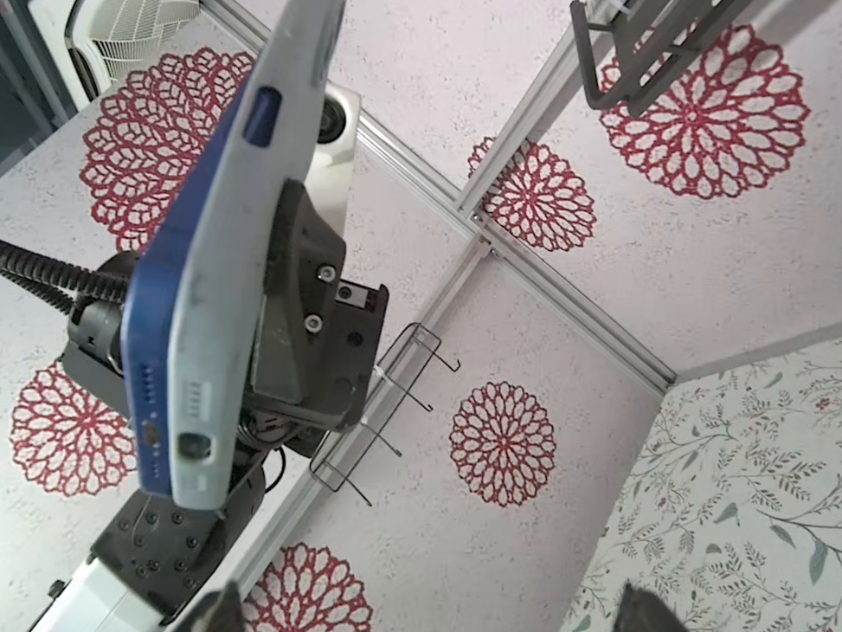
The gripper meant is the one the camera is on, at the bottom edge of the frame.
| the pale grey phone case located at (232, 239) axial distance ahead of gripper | 0.04 m |
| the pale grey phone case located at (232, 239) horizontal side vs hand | Left |
